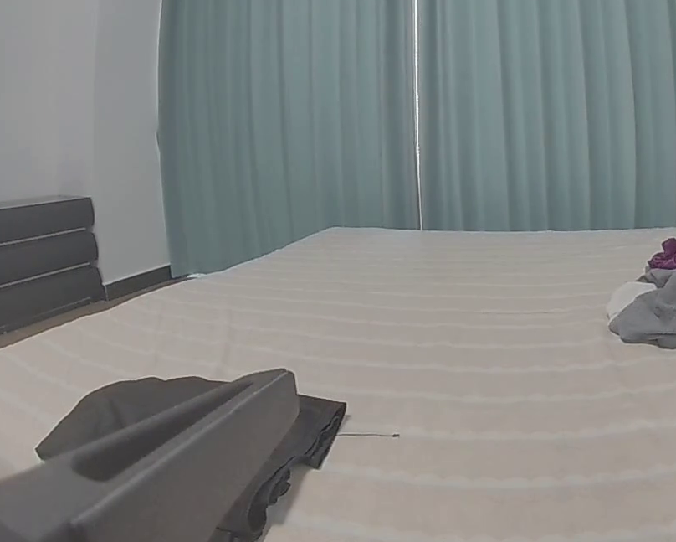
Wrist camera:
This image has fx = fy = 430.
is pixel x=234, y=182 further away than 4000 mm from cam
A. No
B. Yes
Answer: A
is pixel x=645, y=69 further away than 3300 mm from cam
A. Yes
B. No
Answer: B
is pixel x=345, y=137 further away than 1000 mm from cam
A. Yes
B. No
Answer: A
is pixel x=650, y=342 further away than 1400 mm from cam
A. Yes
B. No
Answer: B
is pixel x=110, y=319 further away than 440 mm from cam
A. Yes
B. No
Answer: A
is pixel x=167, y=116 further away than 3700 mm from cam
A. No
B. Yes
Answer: A
